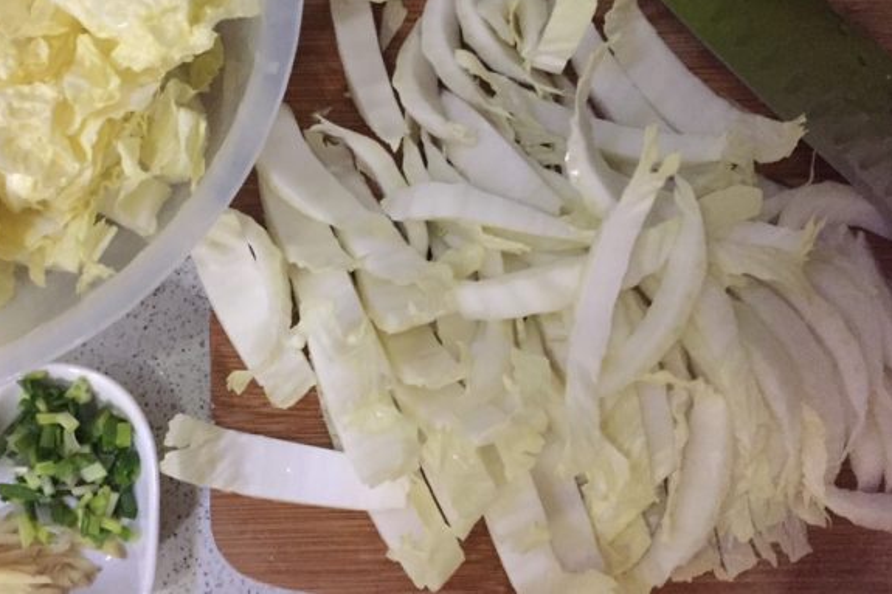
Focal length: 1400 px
Operator: How far are the white cabbage stalk at (605, 301) and the surface at (666, 315) from each other? Roughly is fine.
Robot: 17mm
Operator: How far does the camera sit from the surface at (416, 109)?
(1) 398mm
(2) 66mm
(3) 219mm
(4) 120mm
Robot: (1) 398mm
Operator: I'd like the distance from the camera to the surface at (666, 315).
(1) 254mm
(2) 171mm
(3) 378mm
(4) 562mm
Robot: (3) 378mm
Operator: Estimate depth: the surface at (138, 177).
(1) 1679mm
(2) 356mm
(3) 773mm
(4) 164mm
Robot: (2) 356mm
